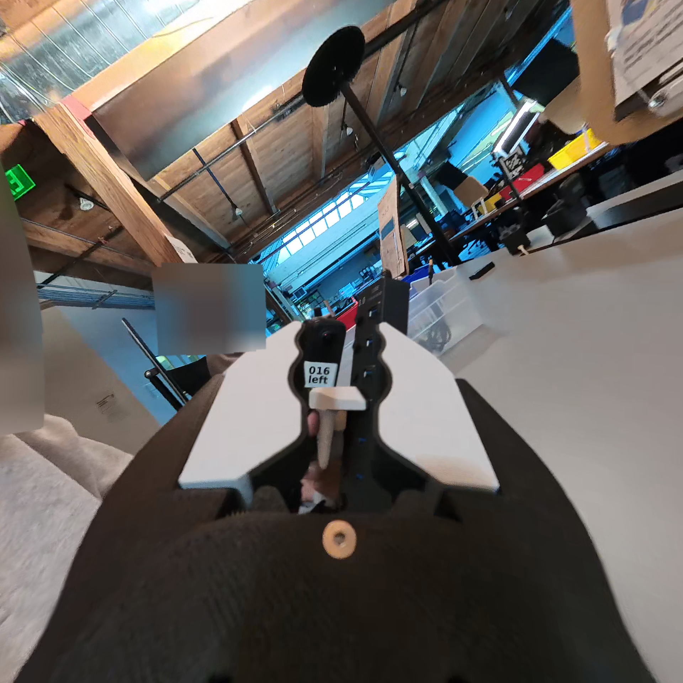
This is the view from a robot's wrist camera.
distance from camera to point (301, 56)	2.0 m
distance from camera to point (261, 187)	4.9 m
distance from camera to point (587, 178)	1.7 m
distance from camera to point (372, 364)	0.2 m
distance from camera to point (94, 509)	0.3 m
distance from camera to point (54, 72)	1.4 m
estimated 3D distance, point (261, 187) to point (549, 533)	5.7 m
